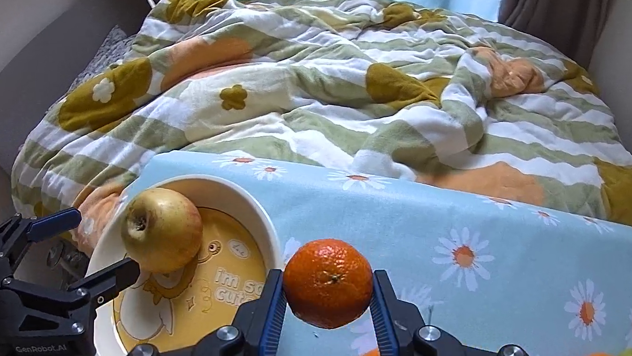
Question: If the robot turns its camera a little to the right, does the apple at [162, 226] move toward the middle of the view?
Answer: No.

Question: If the arm slides the orange at [325, 276] to the left in the image, does that move it away from or toward the apple?
Answer: Toward.

Question: Would recording the width of the apple in place of the width of the orange at [325, 276] overestimate or underestimate the true width of the orange at [325, 276]?
Answer: Overestimate.

Question: Would the apple slide through a gap that the orange at [325, 276] only barely fits through?
Answer: No.

